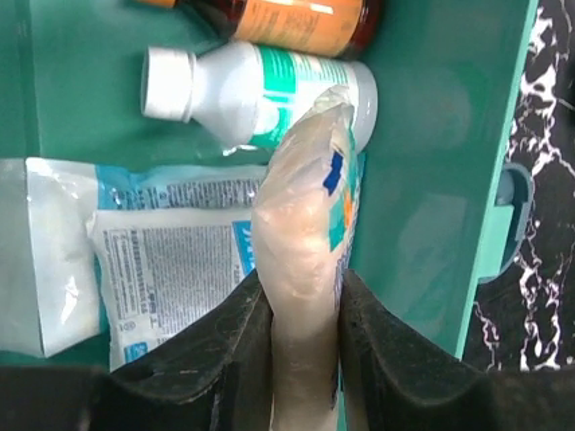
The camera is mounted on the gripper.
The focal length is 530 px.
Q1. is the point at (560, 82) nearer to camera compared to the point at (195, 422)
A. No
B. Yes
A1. A

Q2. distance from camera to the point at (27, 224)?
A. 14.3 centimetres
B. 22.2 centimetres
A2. B

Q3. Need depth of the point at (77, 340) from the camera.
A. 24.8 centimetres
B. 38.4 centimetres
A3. A

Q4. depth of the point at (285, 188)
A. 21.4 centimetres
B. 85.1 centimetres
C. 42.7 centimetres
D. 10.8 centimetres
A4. D

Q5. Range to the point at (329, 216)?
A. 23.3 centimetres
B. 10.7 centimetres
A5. B

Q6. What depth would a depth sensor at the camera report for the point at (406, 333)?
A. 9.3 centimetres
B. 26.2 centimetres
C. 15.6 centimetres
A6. A

